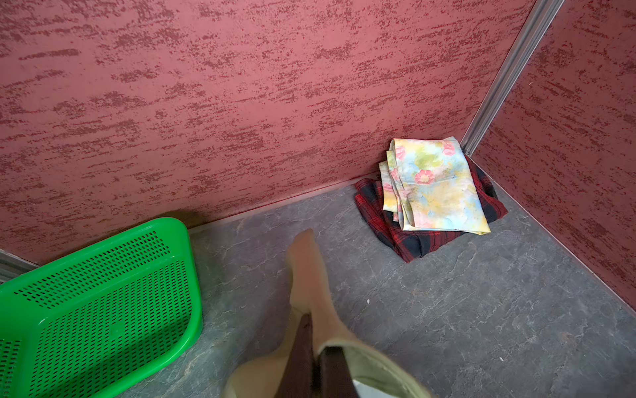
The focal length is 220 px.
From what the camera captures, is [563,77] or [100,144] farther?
[563,77]

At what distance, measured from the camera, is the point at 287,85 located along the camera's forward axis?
15.89 inches

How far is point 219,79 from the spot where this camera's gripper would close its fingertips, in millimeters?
384

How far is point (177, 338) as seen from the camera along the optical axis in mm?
424

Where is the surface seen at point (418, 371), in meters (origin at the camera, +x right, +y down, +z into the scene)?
(0.175, 0.277, 0.380)

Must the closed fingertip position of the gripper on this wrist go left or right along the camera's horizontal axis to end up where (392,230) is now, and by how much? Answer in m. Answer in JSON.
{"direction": "right", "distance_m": 0.169}

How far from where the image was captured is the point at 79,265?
17.24 inches

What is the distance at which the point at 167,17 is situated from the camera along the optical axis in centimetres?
29.1

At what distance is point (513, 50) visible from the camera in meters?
0.517

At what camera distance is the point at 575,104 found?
461mm

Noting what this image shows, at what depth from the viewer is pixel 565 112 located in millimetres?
480

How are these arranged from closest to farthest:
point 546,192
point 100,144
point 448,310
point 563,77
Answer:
point 100,144
point 448,310
point 563,77
point 546,192

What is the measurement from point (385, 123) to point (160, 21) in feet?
1.496

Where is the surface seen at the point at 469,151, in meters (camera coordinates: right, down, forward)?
(0.493, -0.137, 0.718)

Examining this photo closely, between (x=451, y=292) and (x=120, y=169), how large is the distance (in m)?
0.681

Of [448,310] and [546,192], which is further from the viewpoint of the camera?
[546,192]

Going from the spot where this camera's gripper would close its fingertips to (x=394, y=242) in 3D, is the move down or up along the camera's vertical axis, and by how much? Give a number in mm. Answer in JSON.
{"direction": "down", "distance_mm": 41}

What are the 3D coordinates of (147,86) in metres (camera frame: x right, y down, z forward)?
(-0.254, -0.156, 0.336)

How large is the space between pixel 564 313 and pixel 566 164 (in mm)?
300

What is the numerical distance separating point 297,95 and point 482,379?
560 mm

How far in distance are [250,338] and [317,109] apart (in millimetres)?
436

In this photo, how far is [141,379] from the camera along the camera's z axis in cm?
31.5

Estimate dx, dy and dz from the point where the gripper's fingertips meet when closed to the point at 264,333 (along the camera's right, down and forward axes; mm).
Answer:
(-97, 191, 332)

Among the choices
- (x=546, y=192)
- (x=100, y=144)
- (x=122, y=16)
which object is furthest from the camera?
(x=546, y=192)

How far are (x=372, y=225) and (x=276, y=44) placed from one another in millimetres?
393

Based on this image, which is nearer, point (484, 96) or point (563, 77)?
point (563, 77)

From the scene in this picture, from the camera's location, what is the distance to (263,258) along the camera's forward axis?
0.515m
